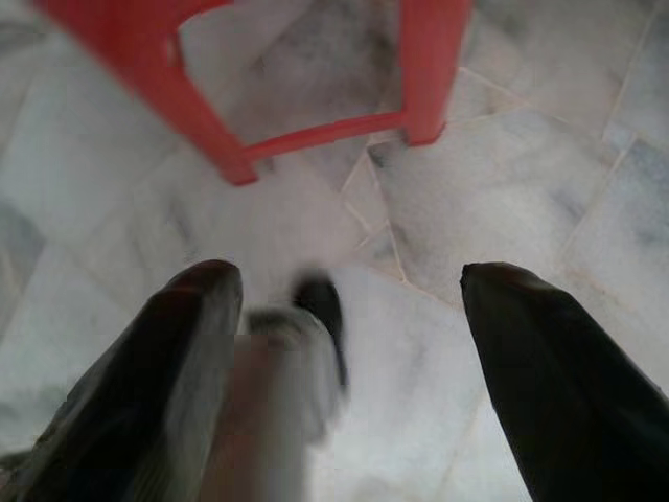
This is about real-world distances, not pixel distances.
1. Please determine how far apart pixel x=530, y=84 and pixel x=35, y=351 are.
88.7 cm
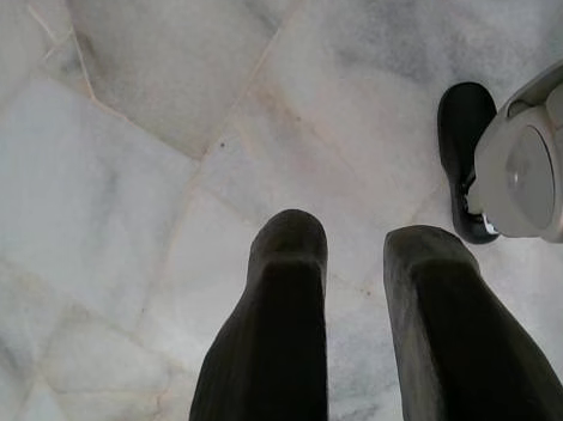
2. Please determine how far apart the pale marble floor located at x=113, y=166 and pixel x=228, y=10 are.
26.3 cm
